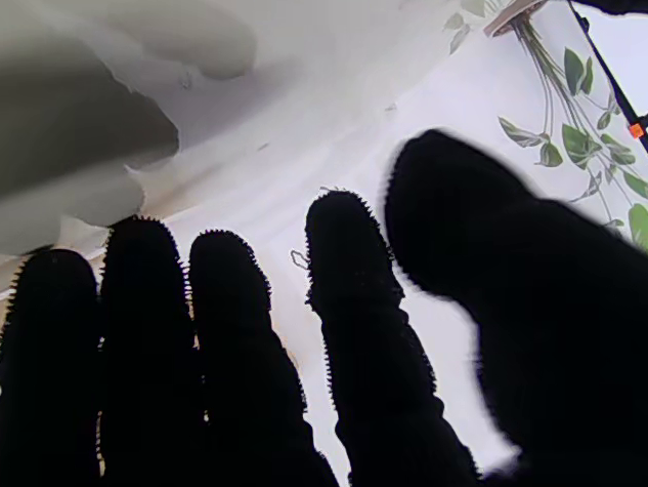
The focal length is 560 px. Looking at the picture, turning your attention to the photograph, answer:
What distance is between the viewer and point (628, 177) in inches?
44.75

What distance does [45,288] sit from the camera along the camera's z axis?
0.10 metres

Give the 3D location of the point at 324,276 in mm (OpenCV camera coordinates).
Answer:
(0, 7, 118)

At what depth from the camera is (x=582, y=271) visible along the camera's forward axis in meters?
0.07

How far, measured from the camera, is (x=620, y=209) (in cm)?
106.5

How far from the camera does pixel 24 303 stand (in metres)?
0.10

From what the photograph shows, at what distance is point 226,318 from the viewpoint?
10.7 centimetres

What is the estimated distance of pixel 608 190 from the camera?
106.3 centimetres

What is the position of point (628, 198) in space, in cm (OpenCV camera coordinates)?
(56.4, -8.3, 110.3)

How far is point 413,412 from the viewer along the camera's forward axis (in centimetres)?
10.4

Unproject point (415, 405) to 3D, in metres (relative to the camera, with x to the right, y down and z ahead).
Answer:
(0.017, 0.030, 0.105)

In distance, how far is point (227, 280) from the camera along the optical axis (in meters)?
0.11
